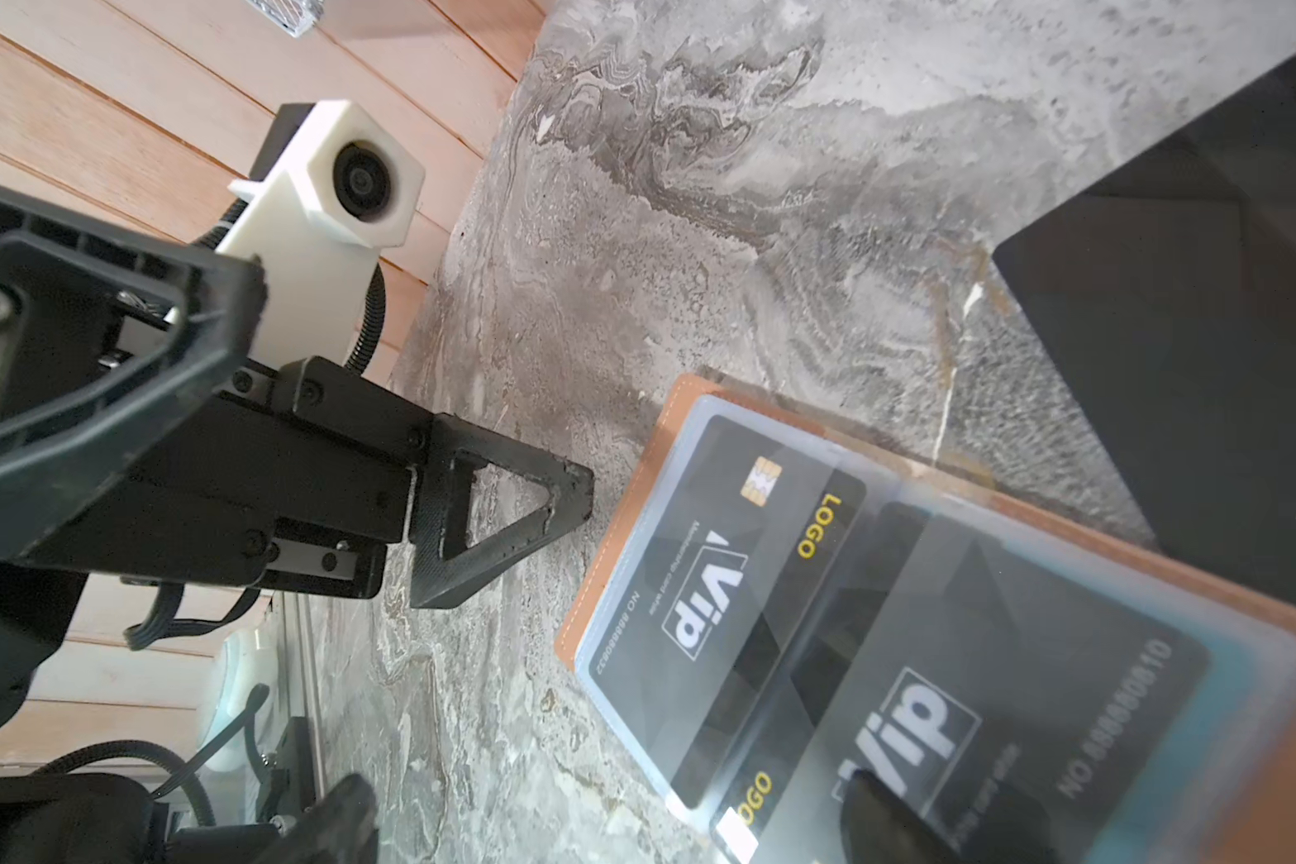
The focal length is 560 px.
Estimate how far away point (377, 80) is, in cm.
45.4
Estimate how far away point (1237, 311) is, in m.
0.098
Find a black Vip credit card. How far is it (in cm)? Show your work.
Position in the image: (761, 511)
Opposite edges: (642, 746), (792, 449)
Apparent size = √((792 − 642)² + (746 − 449)²) = 333 px
Actual size ≈ 8.6 cm
Distance = focal length × actual size ÷ apparent size = 560 × 8.6 ÷ 333 = 14.5 cm
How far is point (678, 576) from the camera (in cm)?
16.1
